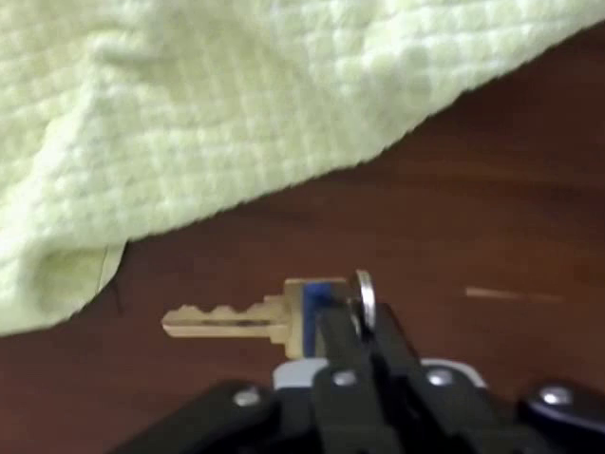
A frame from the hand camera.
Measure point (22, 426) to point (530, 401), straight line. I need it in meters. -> Approx. 0.317 meters.
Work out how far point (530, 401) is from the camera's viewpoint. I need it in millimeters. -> Approx. 123 millimeters.
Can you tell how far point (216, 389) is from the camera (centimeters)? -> Approx. 12.0 centimeters.
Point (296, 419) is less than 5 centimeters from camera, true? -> No.
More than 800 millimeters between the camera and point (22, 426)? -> No.
